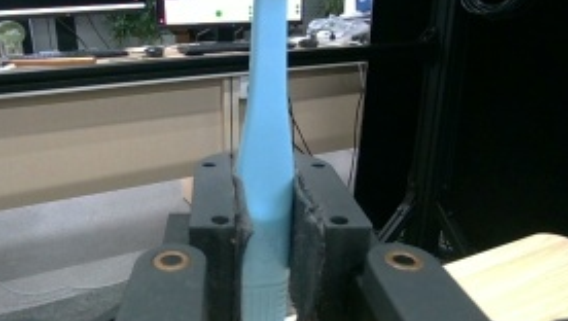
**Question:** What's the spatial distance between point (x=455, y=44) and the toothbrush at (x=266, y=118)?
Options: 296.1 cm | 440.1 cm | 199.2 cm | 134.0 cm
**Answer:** 134.0 cm

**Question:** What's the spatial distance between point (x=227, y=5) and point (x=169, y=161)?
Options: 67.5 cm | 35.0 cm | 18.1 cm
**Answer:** 67.5 cm

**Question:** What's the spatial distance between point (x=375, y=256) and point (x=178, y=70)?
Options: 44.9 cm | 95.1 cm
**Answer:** 95.1 cm

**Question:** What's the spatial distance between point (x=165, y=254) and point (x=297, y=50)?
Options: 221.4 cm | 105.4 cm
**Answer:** 105.4 cm

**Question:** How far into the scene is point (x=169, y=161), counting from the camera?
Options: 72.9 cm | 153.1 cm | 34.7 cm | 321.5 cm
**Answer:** 153.1 cm

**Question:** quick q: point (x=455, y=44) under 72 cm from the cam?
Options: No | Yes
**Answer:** No

